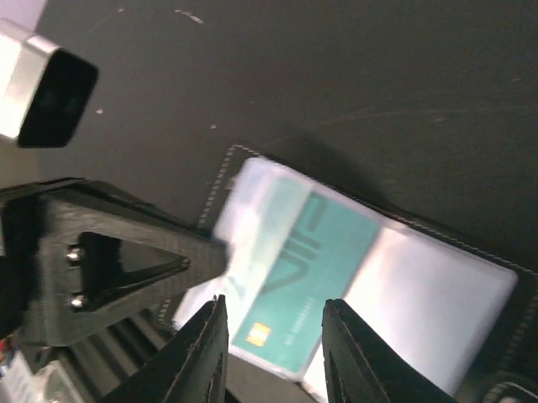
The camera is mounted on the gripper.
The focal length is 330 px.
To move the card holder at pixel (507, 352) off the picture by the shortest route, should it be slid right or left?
right
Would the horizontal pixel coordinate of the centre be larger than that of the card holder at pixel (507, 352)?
no
